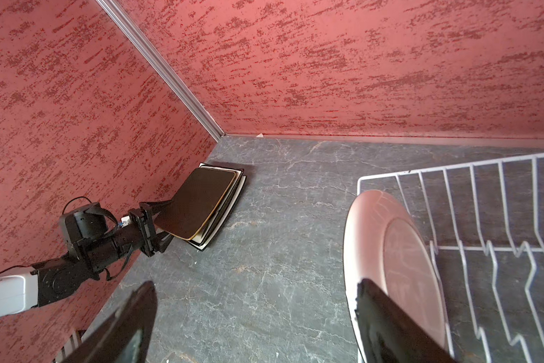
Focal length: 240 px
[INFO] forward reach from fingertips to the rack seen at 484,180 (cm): 25
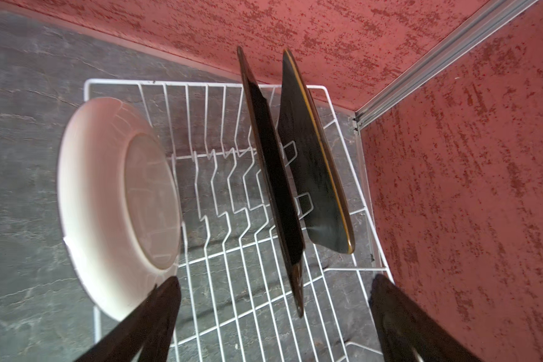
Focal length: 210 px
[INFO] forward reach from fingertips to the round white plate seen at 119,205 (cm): 6
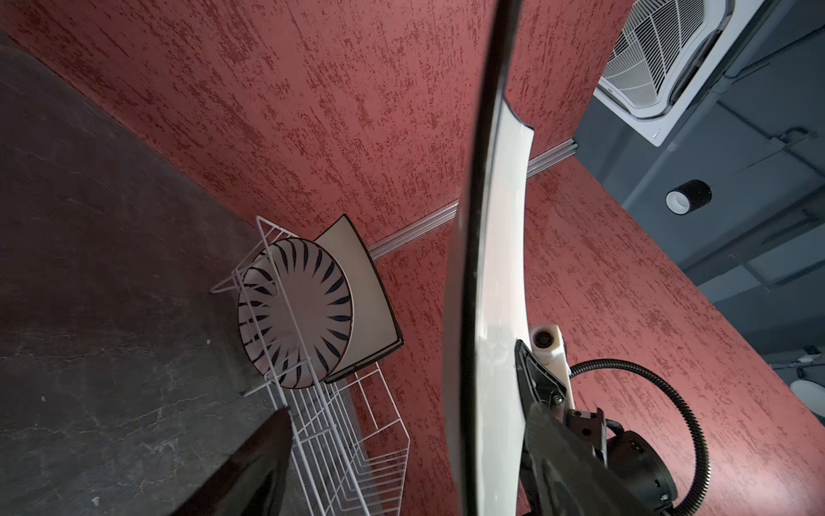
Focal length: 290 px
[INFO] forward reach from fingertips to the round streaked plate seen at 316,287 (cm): 30
